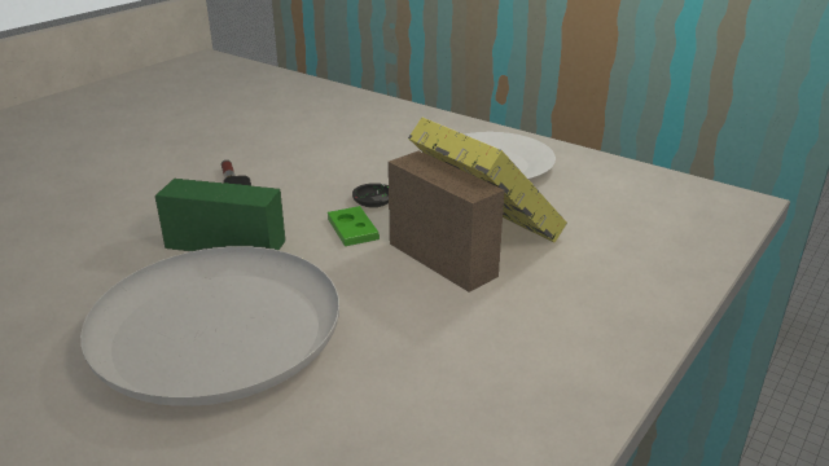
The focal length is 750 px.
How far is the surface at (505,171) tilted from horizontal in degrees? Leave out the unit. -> 90
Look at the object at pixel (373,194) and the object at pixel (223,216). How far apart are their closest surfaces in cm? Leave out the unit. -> 11.0
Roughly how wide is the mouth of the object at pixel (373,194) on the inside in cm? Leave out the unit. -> 4.4
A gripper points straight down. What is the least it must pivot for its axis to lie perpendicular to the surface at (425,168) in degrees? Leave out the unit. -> 0
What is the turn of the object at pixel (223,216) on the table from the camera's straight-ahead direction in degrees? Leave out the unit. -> 78
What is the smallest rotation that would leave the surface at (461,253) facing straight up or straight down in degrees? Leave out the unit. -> 90
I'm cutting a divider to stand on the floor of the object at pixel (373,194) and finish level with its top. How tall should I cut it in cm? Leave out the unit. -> 0.9
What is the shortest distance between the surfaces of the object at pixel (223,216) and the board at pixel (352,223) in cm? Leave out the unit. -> 5.8
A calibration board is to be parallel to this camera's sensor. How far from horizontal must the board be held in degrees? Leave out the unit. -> 60
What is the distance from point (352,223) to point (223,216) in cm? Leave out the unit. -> 14.8
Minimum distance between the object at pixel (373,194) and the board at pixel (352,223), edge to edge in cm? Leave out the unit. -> 0.8
